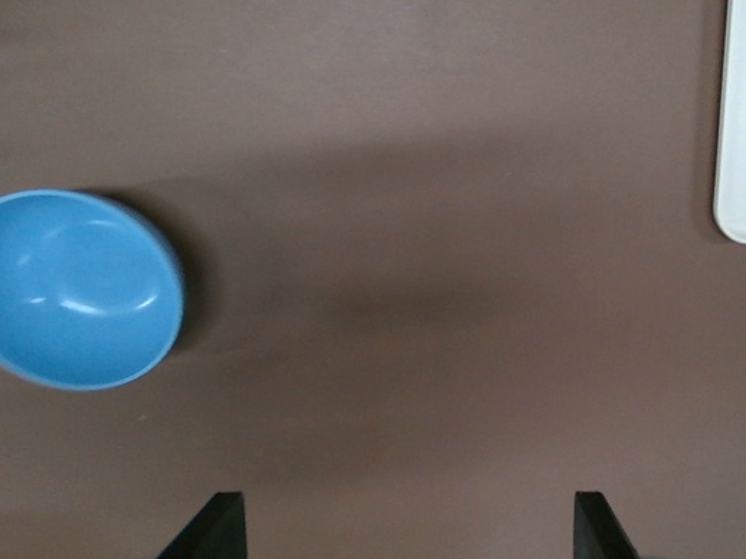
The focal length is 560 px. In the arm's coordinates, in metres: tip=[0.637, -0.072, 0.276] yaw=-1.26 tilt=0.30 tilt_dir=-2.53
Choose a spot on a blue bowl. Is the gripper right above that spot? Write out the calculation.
Blue bowl: at (82, 280)
Going straight down, the gripper lands at: (398, 241)
Offset right in the image ≈ -0.223 m
Offset up in the image ≈ -0.012 m
Image right, in the arm's axes = (cos(yaw), sin(yaw)) = (cos(-1.26), sin(-1.26)) = (0.306, -0.952)
Image up, in the arm's axes = (-sin(yaw), cos(yaw)) = (0.952, 0.306)
Move = offset right × image right + offset up × image up = -0.223 × (0.306, -0.952) + (-0.012) × (0.952, 0.306) = (-0.080, 0.209) m
Target = tip + move = (0.637, -0.072) + (-0.080, 0.209) = (0.557, 0.137) m
Distance to move = √((-0.080)² + 0.209²) = 0.224 m
Lined up (within 0.02 m)? 0.224 ≥ 0.02, so no
